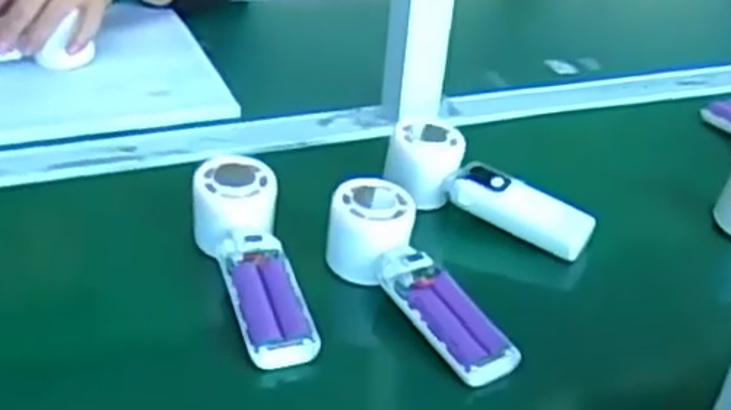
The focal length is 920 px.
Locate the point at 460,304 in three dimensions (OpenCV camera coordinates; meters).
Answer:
(0.060, 0.063, 0.583)

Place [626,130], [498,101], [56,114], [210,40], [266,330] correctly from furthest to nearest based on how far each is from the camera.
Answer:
[626,130] → [210,40] → [498,101] → [56,114] → [266,330]

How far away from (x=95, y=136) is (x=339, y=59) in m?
0.424

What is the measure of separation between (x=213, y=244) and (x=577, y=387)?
80.7 centimetres

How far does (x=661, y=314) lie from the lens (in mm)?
1212

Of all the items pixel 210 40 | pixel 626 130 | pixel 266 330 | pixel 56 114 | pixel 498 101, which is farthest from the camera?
pixel 626 130

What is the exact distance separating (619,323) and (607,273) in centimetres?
6.9

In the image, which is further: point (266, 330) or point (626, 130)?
point (626, 130)

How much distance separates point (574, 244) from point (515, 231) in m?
0.044

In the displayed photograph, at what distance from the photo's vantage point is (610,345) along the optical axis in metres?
1.257

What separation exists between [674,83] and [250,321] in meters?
0.576

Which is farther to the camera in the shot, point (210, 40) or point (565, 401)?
point (565, 401)

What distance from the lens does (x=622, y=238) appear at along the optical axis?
4.074 feet

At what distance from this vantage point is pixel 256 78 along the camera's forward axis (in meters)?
1.106

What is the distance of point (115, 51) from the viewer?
0.878 meters

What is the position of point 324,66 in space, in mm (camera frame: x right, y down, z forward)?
(-49, -168, 1112)

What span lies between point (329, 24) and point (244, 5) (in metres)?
0.103

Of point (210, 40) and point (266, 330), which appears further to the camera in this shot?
point (210, 40)

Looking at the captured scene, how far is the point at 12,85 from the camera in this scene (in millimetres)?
803

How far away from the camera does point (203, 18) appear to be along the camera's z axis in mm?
1077

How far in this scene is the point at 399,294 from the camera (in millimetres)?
592

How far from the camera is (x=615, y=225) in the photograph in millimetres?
1242

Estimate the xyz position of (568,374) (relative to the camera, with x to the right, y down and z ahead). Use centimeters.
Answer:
(28.4, 23.7, 129.0)
